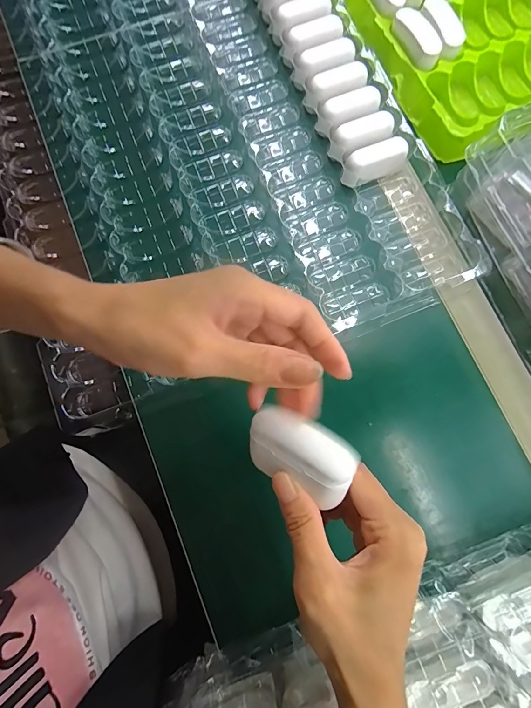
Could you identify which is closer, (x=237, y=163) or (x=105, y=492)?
(x=237, y=163)

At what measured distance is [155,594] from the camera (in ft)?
1.178

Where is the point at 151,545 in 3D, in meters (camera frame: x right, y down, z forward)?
(-0.127, 0.212, 0.392)

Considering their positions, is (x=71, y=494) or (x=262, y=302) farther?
(x=71, y=494)

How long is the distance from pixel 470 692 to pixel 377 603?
161mm

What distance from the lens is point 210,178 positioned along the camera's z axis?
34.9 cm

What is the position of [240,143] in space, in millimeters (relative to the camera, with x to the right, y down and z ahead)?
(-25, -215, 360)

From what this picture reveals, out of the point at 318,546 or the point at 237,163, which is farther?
the point at 237,163

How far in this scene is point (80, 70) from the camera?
0.367 meters

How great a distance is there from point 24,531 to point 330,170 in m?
0.400

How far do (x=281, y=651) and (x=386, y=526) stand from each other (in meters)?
0.164

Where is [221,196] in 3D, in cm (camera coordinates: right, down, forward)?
(-4.3, -15.4, 34.6)

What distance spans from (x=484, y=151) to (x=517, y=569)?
33.5 centimetres

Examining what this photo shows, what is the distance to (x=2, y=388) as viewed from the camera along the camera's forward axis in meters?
0.860

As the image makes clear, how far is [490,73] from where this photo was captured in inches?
14.60

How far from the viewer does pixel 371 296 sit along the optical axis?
1.078ft

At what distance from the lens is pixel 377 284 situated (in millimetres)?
331

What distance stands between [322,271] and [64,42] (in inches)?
14.55

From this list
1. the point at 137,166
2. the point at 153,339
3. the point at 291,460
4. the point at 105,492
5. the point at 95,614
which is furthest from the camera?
the point at 105,492

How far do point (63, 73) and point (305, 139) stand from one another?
255 mm

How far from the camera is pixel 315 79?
1.139 feet

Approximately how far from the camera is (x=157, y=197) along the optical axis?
34.5 cm

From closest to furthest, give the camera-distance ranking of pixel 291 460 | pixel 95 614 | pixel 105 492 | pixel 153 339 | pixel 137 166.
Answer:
1. pixel 153 339
2. pixel 291 460
3. pixel 95 614
4. pixel 137 166
5. pixel 105 492
